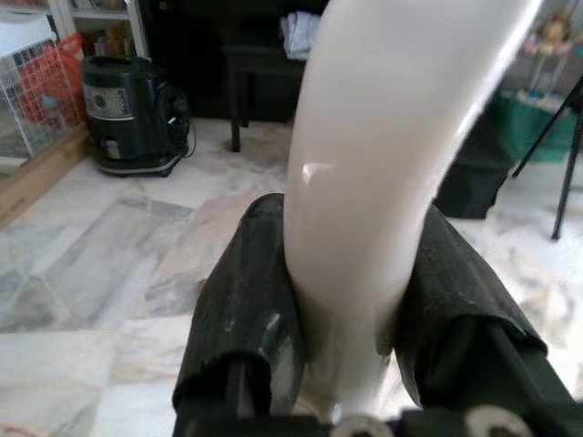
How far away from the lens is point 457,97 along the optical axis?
0.275 feet

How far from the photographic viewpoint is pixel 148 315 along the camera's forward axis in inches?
38.12

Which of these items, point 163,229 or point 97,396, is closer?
point 97,396

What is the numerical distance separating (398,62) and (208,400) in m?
0.09

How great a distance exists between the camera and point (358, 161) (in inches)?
3.53

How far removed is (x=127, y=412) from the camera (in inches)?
31.21

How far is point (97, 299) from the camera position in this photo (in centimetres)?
99.8

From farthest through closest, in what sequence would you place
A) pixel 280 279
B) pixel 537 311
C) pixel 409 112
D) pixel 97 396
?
1. pixel 537 311
2. pixel 97 396
3. pixel 409 112
4. pixel 280 279

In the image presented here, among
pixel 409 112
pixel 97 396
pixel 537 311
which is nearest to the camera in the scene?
pixel 409 112

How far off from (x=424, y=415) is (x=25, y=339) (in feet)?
3.58

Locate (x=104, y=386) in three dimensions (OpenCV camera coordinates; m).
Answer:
(-0.423, 0.388, 0.828)

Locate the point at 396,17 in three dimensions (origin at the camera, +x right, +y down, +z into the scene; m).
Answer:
(0.022, -0.041, 0.077)

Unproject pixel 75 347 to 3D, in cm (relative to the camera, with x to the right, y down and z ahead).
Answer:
(-52.5, 32.2, 88.9)

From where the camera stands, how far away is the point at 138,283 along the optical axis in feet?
3.45

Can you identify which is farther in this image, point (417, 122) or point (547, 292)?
point (547, 292)

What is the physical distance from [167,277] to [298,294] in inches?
42.86

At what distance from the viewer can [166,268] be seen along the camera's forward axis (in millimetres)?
1101

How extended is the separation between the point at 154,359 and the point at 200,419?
2.977ft

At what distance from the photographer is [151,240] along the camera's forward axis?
1.20 meters

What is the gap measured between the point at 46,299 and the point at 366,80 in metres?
1.16

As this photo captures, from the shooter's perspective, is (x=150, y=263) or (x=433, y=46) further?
(x=150, y=263)

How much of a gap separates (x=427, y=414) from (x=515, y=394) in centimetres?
1.9

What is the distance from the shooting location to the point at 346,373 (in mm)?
72
